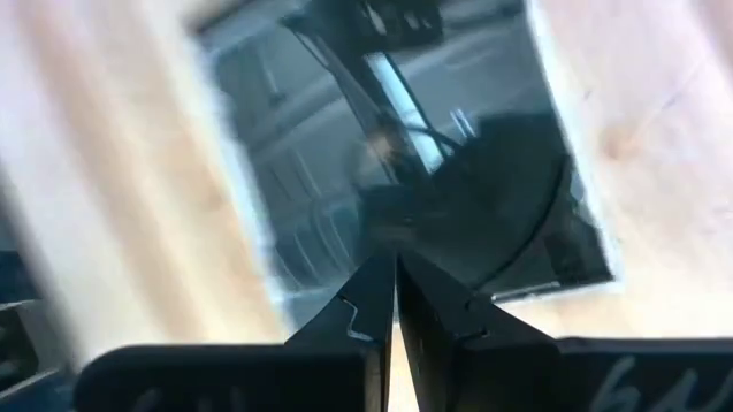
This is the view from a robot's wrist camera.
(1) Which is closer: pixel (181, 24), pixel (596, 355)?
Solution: pixel (596, 355)
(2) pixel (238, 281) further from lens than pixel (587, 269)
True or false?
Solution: true
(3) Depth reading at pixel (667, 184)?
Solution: 4.6 inches
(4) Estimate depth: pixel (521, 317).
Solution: 5.2 inches
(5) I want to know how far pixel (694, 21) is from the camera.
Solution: 4.3 inches
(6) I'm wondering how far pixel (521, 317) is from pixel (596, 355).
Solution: 4.2 inches
